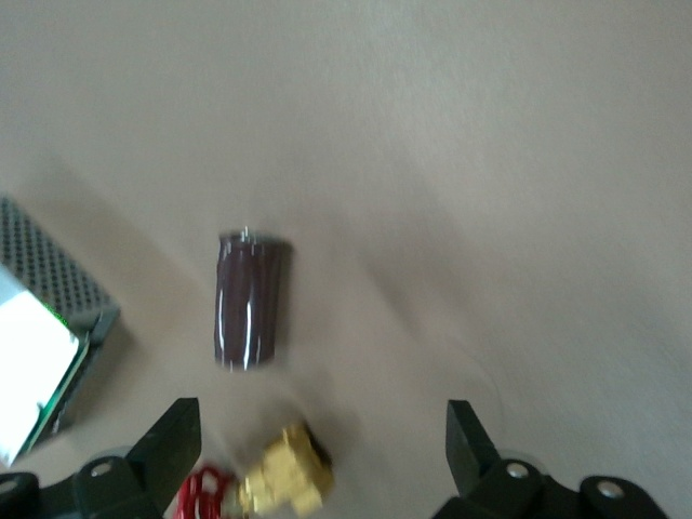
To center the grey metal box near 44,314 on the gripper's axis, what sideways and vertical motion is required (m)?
0.146 left / 0.032 up
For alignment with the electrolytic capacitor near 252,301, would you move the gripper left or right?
left
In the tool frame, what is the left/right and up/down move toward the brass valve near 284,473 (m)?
0.021 left / 0.042 down
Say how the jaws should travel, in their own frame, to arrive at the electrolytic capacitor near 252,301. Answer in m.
0.035 left / 0.042 up / 0.034 forward
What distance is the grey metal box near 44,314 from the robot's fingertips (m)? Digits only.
0.158
